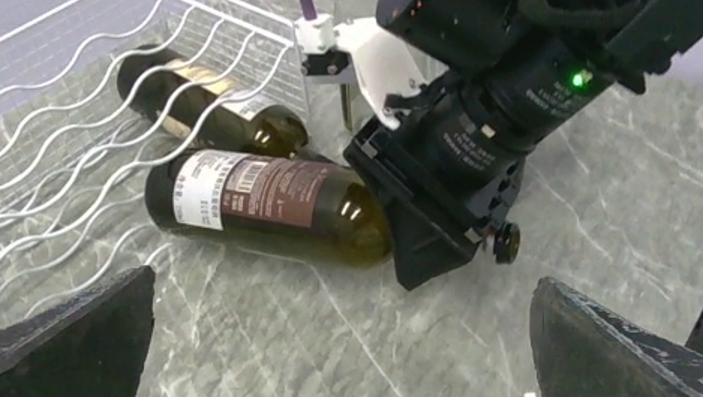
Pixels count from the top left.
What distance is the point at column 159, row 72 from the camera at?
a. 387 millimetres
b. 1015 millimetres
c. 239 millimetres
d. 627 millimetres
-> d
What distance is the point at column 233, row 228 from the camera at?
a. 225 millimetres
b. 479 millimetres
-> b
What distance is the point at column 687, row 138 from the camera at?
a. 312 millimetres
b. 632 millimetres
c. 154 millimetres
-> b
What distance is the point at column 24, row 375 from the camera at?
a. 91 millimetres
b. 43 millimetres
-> a
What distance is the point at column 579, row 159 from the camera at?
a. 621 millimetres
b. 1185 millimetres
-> a
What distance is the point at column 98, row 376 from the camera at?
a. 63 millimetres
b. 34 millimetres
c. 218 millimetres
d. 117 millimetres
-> d
